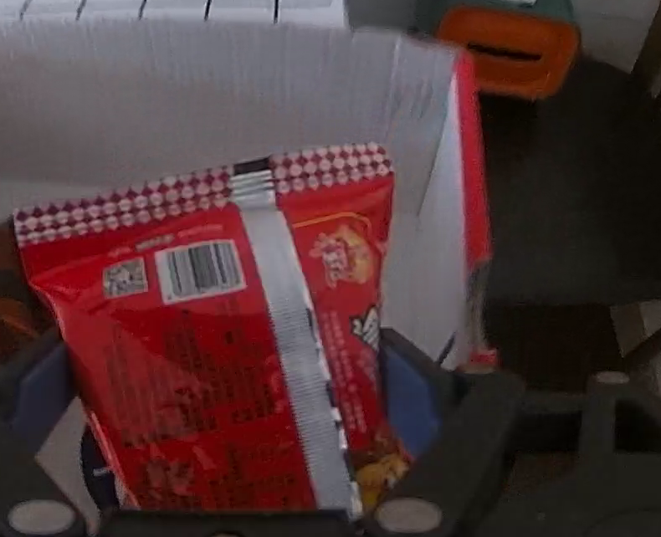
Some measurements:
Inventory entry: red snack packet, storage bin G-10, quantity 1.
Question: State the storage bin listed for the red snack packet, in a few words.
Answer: Bin G-10

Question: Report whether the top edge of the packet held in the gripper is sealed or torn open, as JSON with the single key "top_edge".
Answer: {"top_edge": "sealed"}

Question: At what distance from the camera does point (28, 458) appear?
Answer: Approx. 0.064 m.

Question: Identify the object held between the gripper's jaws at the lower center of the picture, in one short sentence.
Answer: It is a red snack packet seen from the back.

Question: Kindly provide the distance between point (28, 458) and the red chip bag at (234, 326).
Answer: Approx. 0.066 m.

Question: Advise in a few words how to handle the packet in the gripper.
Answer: Grip gently to avoid crushing it.

